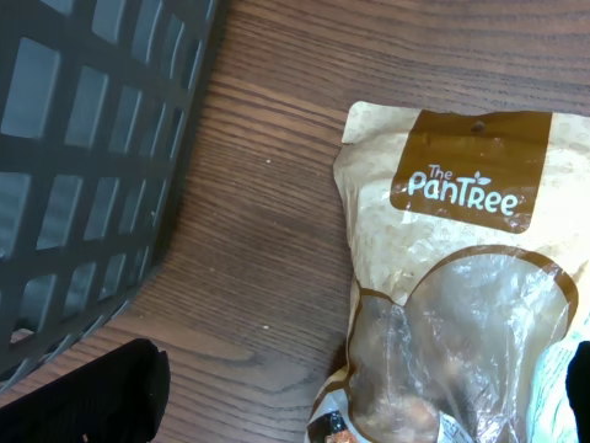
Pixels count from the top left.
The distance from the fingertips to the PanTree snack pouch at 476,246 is 120 mm.
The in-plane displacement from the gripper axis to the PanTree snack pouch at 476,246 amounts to 61 mm right and 25 mm down.
